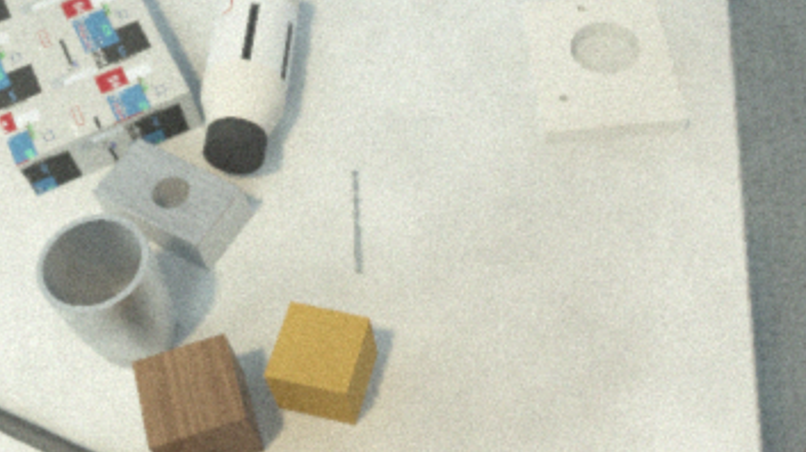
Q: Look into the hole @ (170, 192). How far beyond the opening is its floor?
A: 1.3 cm
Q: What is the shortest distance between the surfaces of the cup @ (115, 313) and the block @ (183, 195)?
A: 1.9 cm
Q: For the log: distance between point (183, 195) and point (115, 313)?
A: 10.1 cm
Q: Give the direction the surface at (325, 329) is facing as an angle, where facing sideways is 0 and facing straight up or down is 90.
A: 90°
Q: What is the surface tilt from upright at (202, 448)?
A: 0°
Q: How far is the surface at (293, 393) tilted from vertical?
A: 1°
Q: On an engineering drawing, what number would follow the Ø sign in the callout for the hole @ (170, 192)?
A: 1.8 cm
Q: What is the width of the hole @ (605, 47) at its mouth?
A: 3.6 cm
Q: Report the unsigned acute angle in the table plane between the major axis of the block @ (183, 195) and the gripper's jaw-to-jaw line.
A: 32°
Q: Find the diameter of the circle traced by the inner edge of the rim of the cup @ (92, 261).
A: 4.1 cm
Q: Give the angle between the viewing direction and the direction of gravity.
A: 32°
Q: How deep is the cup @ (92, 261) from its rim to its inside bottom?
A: 5.9 cm
